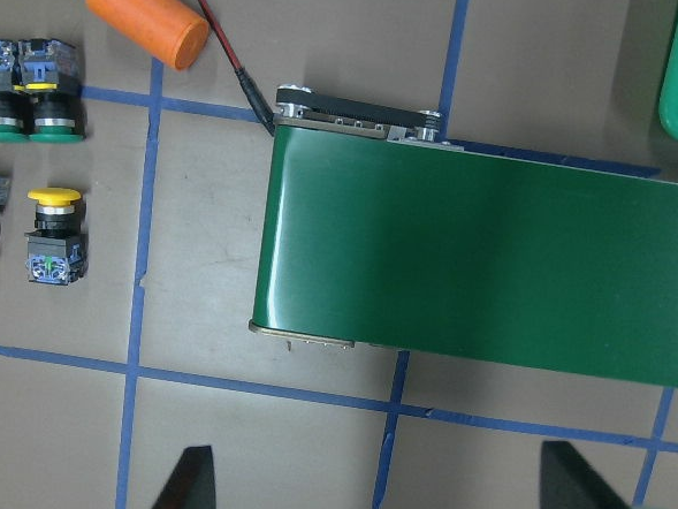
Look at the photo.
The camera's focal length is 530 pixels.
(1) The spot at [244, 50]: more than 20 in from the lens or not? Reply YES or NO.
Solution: NO
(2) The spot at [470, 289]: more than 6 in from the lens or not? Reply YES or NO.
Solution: YES
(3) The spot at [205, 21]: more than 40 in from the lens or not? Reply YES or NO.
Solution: NO
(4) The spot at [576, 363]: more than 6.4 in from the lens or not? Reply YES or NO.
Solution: YES
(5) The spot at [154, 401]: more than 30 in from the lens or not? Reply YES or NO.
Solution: NO
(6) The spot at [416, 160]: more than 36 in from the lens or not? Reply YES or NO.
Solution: NO
